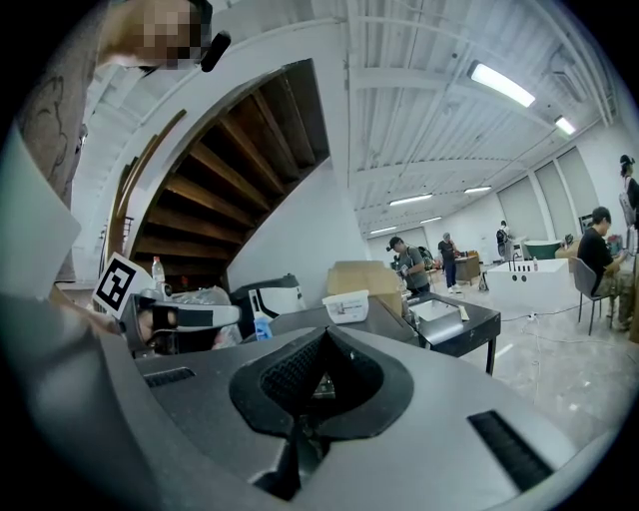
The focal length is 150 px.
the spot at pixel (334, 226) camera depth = 189.8 cm
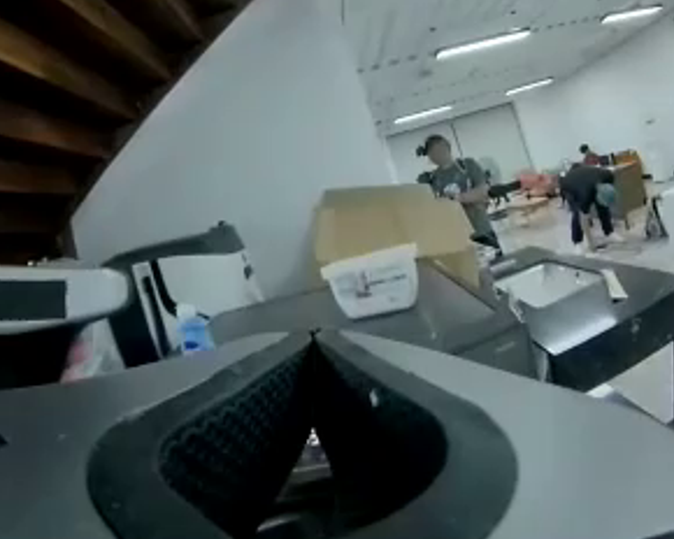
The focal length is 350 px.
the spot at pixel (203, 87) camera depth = 160.9 cm
